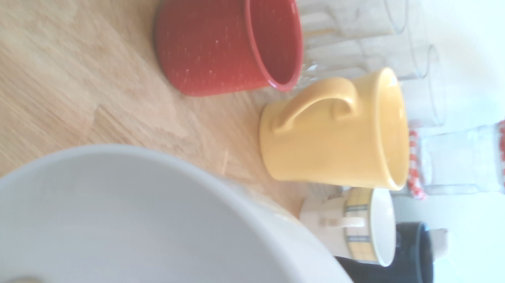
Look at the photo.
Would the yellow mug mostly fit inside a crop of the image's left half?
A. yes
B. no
B
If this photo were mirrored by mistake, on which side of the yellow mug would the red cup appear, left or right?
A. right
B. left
A
